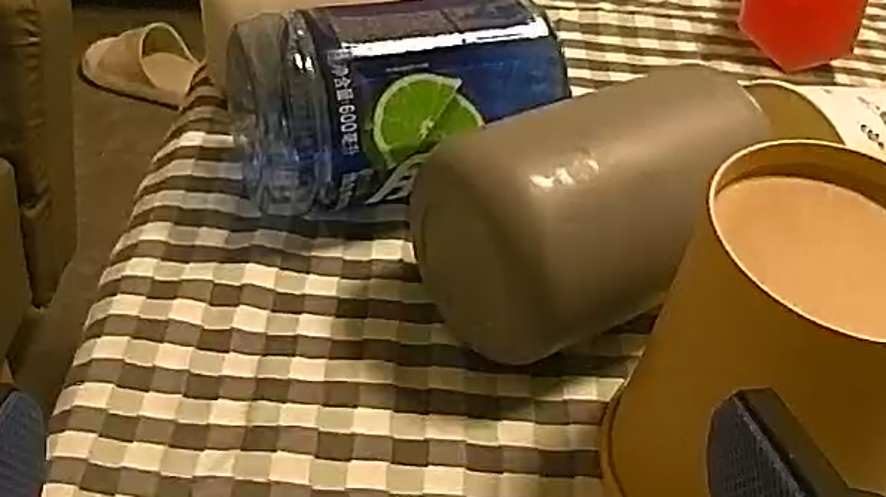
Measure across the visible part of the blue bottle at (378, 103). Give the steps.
True size ≈ 11.5 cm
Edges: (235, 121), (566, 80)
Apparent size = √((566 − 235)² + (121 − 80)²) = 334 px
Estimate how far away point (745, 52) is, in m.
0.44
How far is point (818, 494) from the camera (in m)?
0.08
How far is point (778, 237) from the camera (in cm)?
19.8
